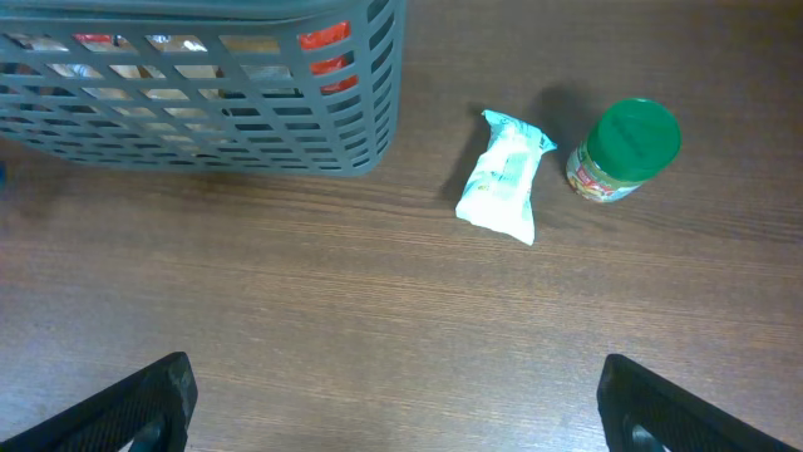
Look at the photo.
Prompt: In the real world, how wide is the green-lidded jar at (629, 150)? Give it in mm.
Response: 60 mm.

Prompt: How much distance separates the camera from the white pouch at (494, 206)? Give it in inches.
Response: 14.5 in.

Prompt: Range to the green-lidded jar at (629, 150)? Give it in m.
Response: 0.327 m.

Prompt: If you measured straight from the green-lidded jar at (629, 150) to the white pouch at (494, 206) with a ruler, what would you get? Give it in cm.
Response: 11.6 cm.

